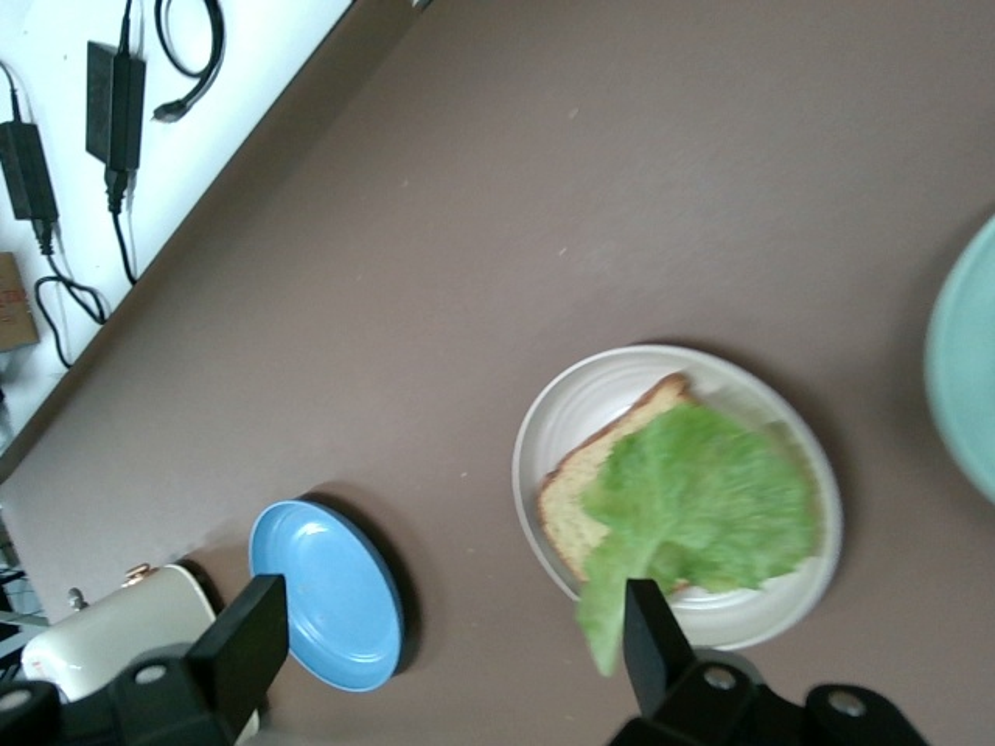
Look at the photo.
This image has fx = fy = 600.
**A crop window starts centred on the image; to bring it closer to the lettuce seen at (700, 498), should it slide left or right?**
right

**Does a rightward nudge carry the lettuce seen at (700, 498) toward the centre or away from the centre of the image?**
away from the centre

